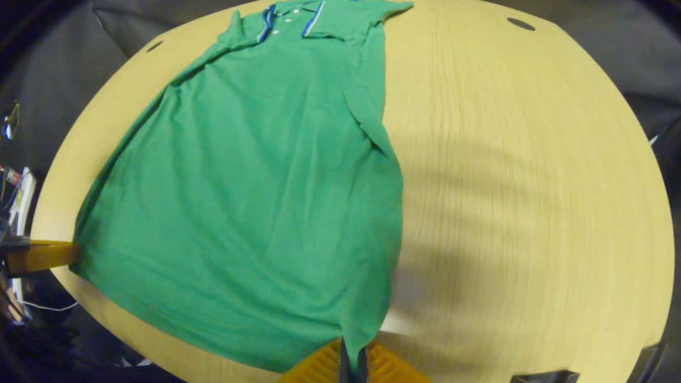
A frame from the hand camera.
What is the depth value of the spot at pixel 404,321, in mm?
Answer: Around 130 mm
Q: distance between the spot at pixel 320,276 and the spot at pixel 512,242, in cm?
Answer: Around 12.6 cm
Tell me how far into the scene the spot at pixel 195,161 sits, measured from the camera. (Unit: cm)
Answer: Around 20.0 cm
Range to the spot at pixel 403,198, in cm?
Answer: Around 16.5 cm
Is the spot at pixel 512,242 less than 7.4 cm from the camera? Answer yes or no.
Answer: No
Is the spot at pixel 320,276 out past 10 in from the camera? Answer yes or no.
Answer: No
